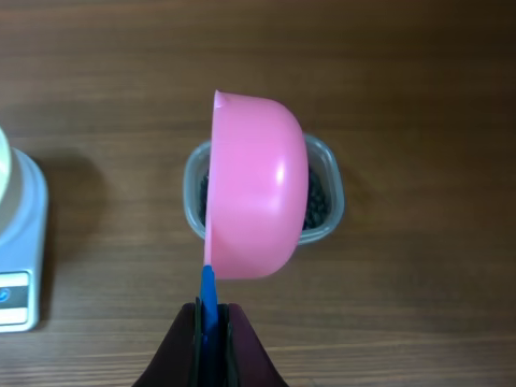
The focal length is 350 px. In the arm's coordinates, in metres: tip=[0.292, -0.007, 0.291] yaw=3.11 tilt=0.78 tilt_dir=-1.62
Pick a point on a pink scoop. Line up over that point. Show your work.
Pink scoop: pixel (257, 162)
Going straight down, the gripper lands at: (208, 321)
Error right in the image ≈ 0.014 m
Error up in the image ≈ 0.045 m
Image right, in the arm's axes = (cos(yaw), sin(yaw)) = (cos(3.11), sin(3.11)) = (-1.000, 0.032)
Image up, in the arm's axes = (-sin(yaw), cos(yaw)) = (-0.032, -1.000)
Move = error right × image right + error up × image up = 0.014 × (-1.000, 0.032) + 0.045 × (-0.032, -1.000) = (-0.015, -0.045) m
Goal = tip + move = (0.292, -0.007) + (-0.015, -0.045) = (0.277, -0.052) m
Length of the move = √((-0.015)² + (-0.045)²) = 0.047 m
Lined up to begin with (within 0.02 m)? 0.047 ≥ 0.02, so no
